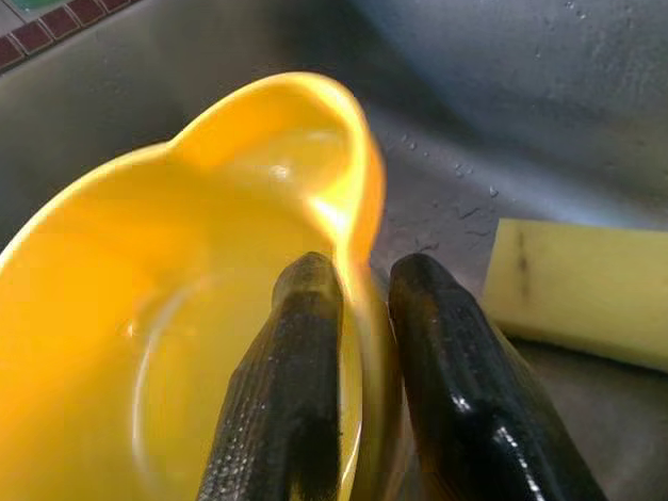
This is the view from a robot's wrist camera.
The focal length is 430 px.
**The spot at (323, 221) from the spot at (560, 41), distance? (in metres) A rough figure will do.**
0.15

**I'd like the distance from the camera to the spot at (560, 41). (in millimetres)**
190

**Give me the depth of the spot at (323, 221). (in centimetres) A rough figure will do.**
13

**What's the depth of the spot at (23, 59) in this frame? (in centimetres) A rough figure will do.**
27

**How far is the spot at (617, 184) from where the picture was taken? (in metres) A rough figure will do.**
0.21

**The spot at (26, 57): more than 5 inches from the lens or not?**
yes

